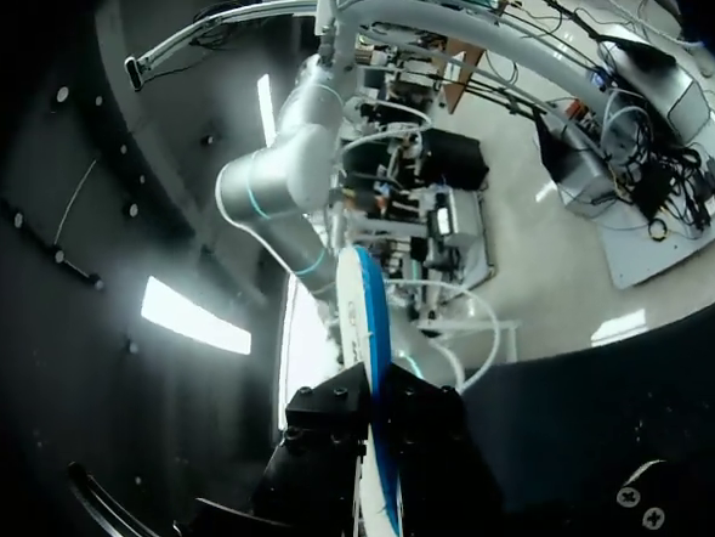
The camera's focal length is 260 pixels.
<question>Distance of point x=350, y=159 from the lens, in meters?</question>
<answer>About 2.00 meters</answer>
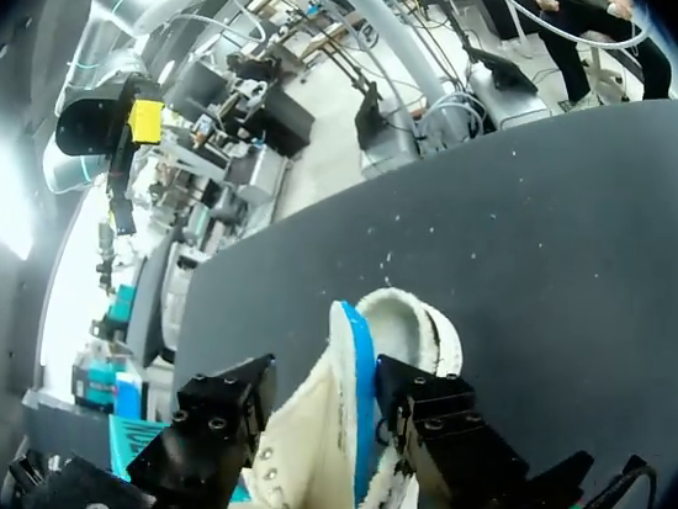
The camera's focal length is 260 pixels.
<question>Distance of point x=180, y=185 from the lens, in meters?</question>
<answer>About 3.47 meters</answer>
